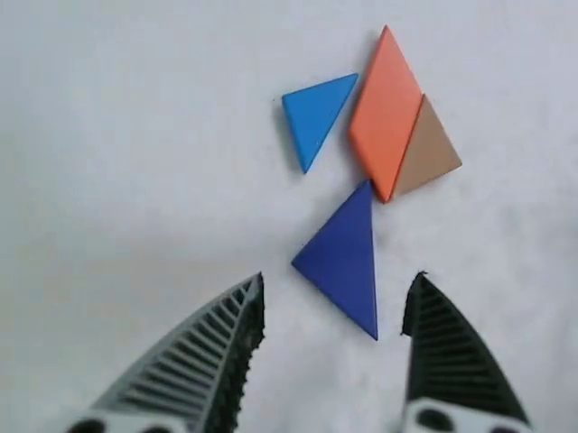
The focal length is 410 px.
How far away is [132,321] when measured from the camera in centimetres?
17.3

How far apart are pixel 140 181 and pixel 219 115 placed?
0.044 metres

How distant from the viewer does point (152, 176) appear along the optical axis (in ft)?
0.576

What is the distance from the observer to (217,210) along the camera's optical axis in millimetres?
175

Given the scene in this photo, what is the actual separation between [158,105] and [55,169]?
5.2 centimetres

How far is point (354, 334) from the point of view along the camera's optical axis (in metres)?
0.173

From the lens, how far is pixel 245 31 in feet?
0.586

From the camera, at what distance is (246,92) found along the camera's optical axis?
0.177 metres

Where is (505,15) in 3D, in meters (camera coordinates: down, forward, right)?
(-0.088, 0.178, 0.094)

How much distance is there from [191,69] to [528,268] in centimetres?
16.8

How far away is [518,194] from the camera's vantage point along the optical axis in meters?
0.175

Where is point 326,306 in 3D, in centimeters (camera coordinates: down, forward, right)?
(3.8, 17.3, 1.6)

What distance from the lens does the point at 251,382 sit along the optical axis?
172 mm

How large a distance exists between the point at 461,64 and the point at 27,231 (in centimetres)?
20.0

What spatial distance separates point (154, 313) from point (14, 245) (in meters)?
0.067

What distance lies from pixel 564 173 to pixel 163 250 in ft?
0.574

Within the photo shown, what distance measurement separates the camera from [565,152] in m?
0.176

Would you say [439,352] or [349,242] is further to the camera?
[349,242]

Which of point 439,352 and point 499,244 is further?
point 499,244

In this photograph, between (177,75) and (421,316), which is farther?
(177,75)

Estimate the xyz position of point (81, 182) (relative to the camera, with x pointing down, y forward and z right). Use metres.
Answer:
(-0.015, 0.176, -0.089)
